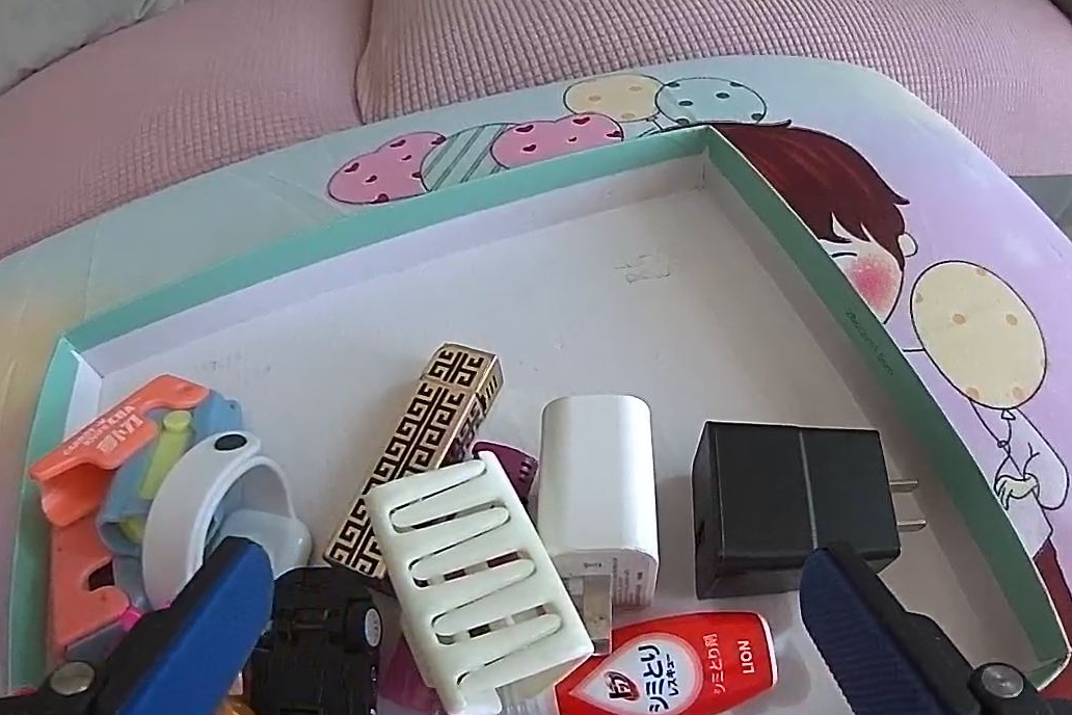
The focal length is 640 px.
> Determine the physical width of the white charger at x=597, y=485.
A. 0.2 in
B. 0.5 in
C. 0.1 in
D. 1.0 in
D.
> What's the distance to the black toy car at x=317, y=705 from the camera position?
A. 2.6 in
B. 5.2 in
B.
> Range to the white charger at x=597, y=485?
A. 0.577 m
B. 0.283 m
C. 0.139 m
C.
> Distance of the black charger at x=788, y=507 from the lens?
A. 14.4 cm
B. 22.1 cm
A.
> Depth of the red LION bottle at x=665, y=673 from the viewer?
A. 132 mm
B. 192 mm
A.
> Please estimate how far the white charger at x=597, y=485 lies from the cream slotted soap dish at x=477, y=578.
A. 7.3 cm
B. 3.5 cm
B.
